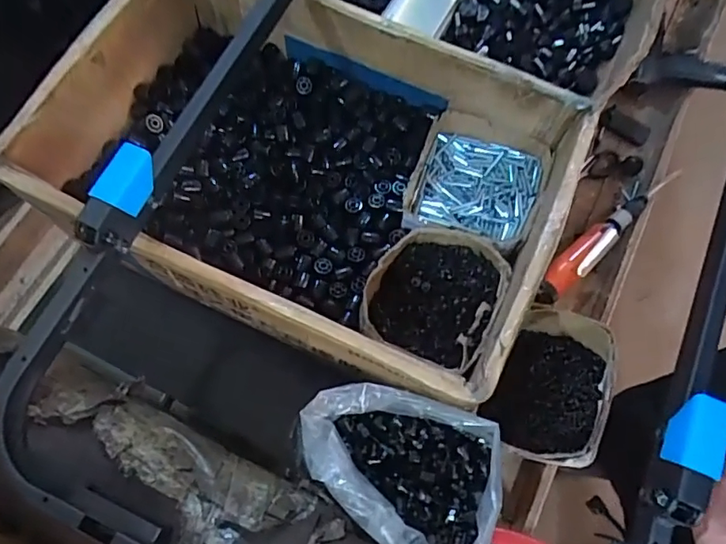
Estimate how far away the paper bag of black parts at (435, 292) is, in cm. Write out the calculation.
Endpoints: (460, 230), (409, 353)
Actual span ≈ 14.8 cm
Span in the image = √((460 - 409)² + (353 - 230)²) = 133 px
Focal length ≈ 540 px
Depth = focal length · actual span / span in the image = 540 · 14.8 / 133 = 60.1 cm
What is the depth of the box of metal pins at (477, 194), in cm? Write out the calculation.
Endpoints: (423, 170), (536, 200)
Actual span ≈ 14.2 cm
Span in the image = √((536 - 423)² + (200 - 170)²) = 117 px
Depth = focal length · actual span / span in the image = 540 · 14.2 / 117 = 65.5 cm
